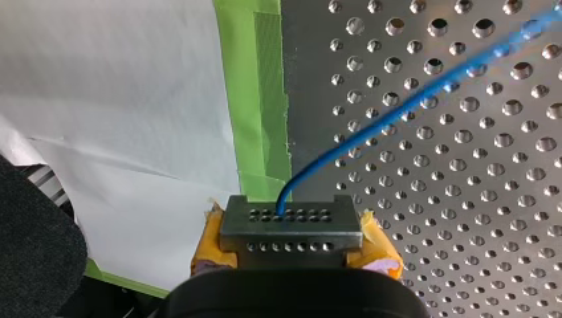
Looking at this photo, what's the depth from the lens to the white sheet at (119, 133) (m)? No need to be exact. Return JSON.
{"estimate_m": 0.35}
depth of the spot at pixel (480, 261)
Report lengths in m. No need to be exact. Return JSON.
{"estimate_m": 0.28}
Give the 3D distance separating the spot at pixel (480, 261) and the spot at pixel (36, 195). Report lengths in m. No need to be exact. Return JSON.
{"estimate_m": 0.46}
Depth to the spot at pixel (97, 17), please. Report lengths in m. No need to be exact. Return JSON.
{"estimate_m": 0.28}
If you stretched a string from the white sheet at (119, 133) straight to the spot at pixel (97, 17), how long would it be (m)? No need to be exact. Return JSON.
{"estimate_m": 0.11}
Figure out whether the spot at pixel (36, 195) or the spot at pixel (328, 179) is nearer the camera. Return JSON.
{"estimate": "spot at pixel (328, 179)"}
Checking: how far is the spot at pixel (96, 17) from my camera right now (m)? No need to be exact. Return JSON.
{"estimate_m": 0.28}
